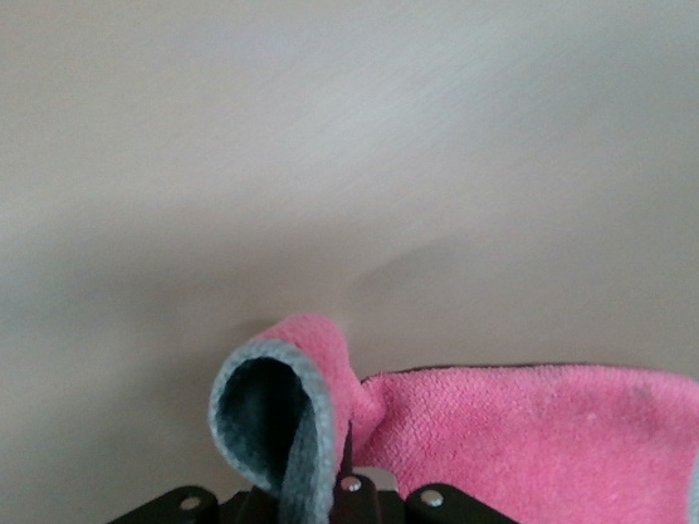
Quick check: how far is the surface at (668, 238) from the surface at (74, 422)? Measure in centimeters. Digits only.

22.5

Quick one: depth of the cloth seen at (532, 435)? Measure in centimeters. Digits only.

17.4

Between the surface at (578, 352) and the cloth seen at (532, 435), what's the distance? Measure in centimeters. Digits only.

3.7

Checking: how far is the surface at (396, 214) from my camera right now? Measure in centimeters. Digits only.

16.8

